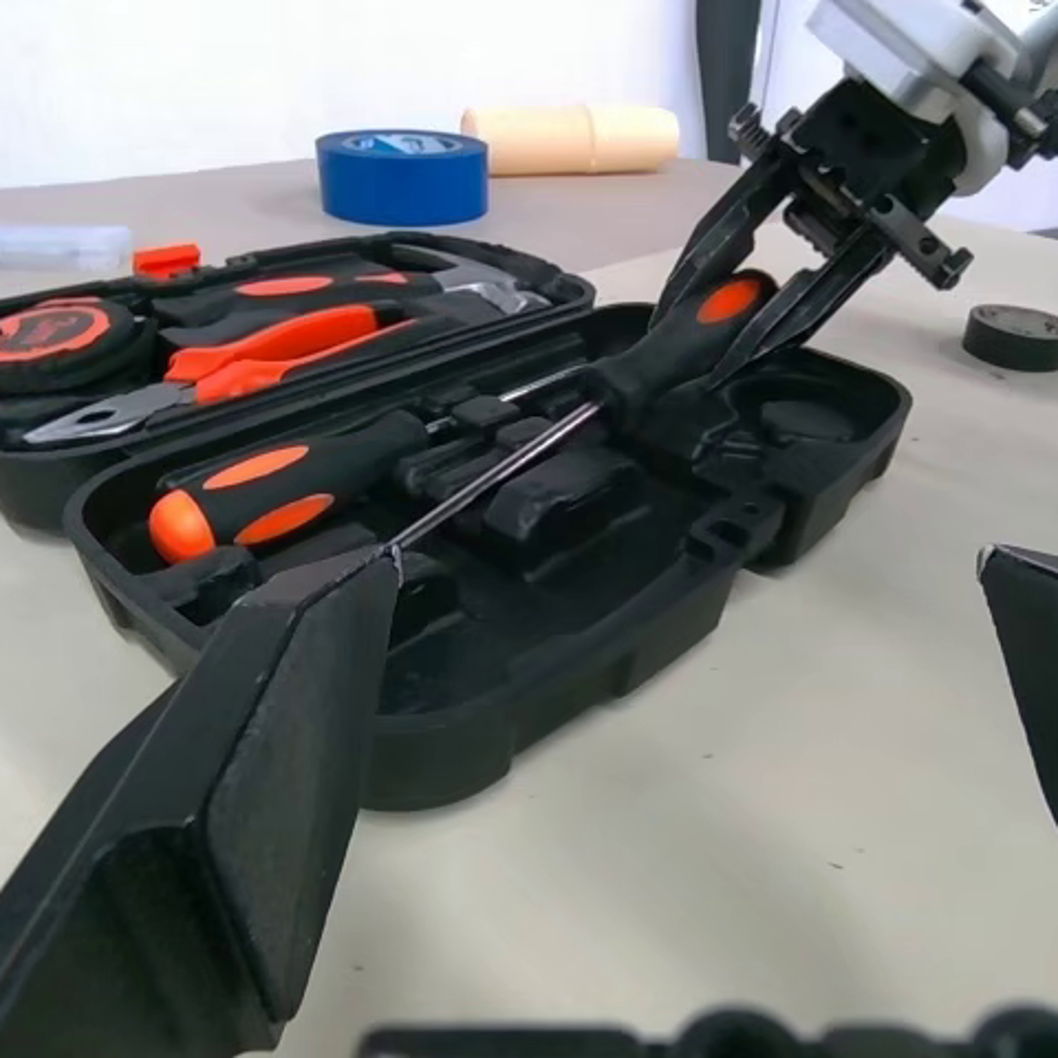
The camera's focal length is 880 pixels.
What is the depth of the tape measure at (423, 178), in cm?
56.7
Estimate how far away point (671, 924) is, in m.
0.150
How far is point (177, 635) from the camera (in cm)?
16.7
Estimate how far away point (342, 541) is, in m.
0.224
